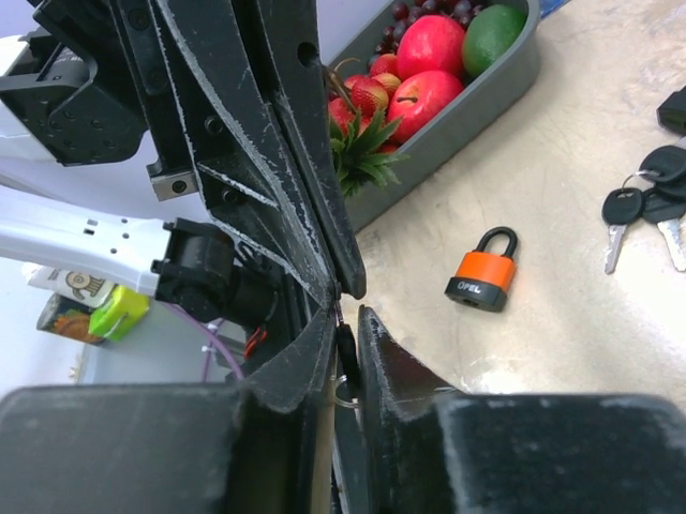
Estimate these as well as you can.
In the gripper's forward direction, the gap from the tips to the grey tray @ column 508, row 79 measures 0.283 metres.
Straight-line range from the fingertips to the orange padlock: 0.200 metres.
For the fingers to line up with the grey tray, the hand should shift 0.141 metres right.
